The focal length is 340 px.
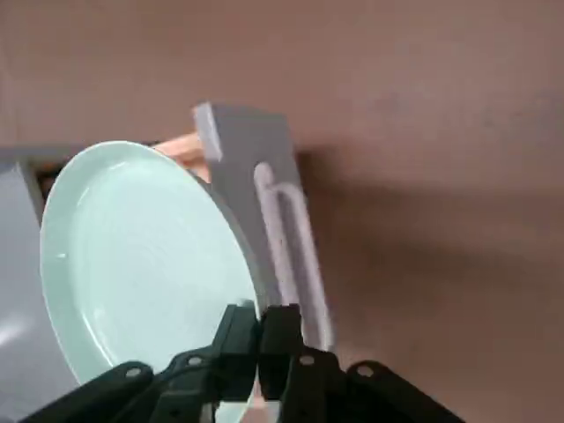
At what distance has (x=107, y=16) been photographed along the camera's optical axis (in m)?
0.659

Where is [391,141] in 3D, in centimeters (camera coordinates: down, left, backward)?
(-10.7, -15.4, -49.1)

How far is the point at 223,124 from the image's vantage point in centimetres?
27.2

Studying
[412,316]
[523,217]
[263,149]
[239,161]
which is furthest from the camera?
[412,316]

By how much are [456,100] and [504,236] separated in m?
0.195

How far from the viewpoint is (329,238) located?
56.5 cm

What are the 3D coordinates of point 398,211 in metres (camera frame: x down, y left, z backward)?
(-0.006, -0.170, -0.508)

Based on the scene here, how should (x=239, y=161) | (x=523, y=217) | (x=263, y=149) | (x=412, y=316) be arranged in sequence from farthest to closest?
(x=412, y=316) > (x=523, y=217) > (x=263, y=149) > (x=239, y=161)

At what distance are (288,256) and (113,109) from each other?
1.950ft

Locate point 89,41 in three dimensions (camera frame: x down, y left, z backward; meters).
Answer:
(-0.356, 0.401, -0.693)

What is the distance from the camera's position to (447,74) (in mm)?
444

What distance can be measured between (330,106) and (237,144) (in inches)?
10.88

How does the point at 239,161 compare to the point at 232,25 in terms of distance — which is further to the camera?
the point at 232,25

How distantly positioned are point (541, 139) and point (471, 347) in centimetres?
30.8

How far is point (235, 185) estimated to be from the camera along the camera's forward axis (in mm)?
279

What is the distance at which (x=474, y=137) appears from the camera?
0.446m

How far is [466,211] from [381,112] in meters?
0.183

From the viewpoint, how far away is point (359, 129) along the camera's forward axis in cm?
50.6

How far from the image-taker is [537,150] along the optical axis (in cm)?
42.1

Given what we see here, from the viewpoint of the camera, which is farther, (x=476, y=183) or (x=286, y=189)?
(x=476, y=183)

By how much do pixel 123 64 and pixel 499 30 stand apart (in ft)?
2.091

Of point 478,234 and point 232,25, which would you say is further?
point 232,25

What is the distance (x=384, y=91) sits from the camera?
48.1 centimetres
